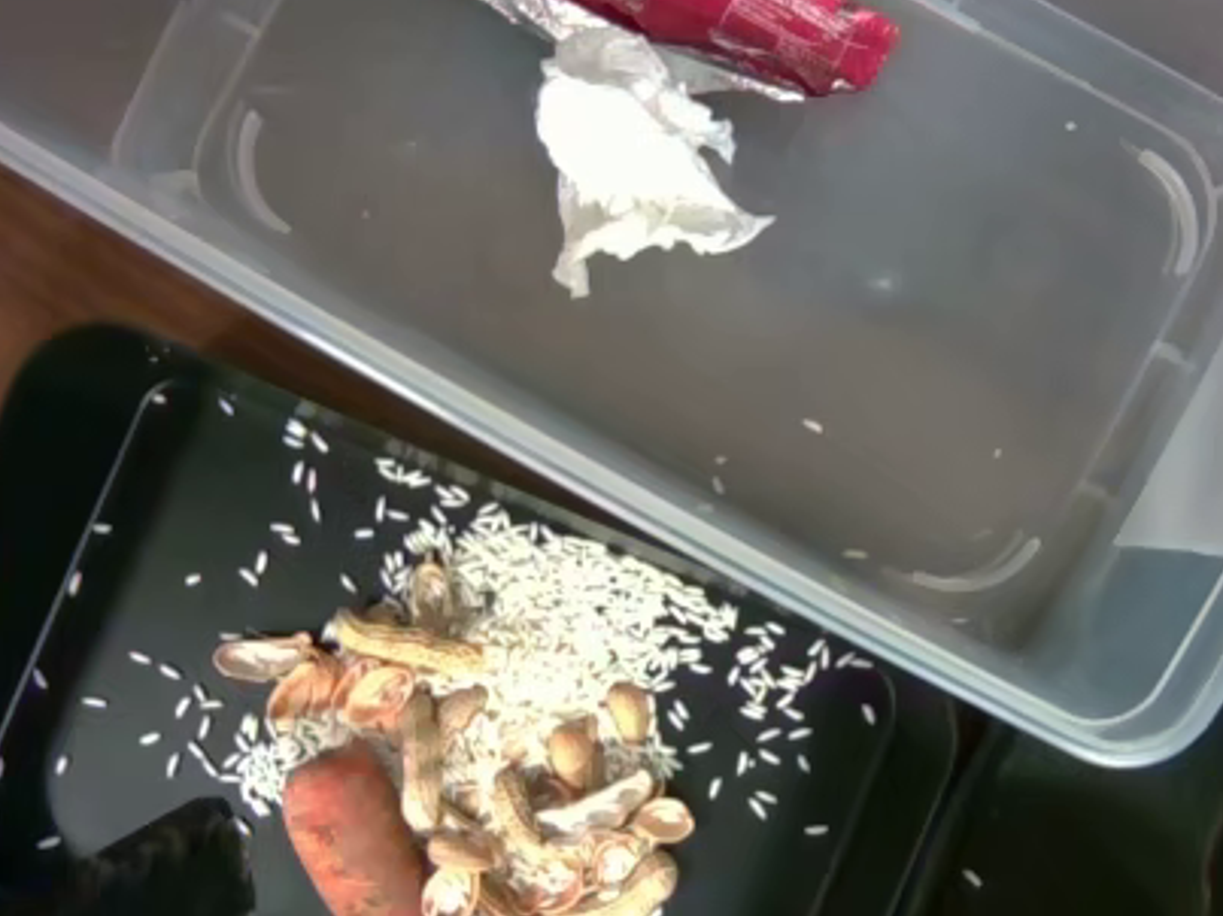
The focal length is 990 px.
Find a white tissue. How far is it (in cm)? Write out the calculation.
Position in the image: (626, 128)
Endpoints: (597, 33), (664, 247)
Size in pixels = √((664 - 597)² + (247 - 33)²) = 224 px
True size ≈ 6.0 cm
Distance from the camera = focal length · true size / size in pixels = 990 · 6.0 / 224 = 26.5 cm
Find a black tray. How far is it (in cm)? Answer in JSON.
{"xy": [135, 486], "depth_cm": 30.3}
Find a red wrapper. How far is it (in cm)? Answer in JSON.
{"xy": [735, 7], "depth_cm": 29.5}
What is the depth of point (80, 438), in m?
0.291
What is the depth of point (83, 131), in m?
0.282
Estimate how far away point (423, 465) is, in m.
0.301
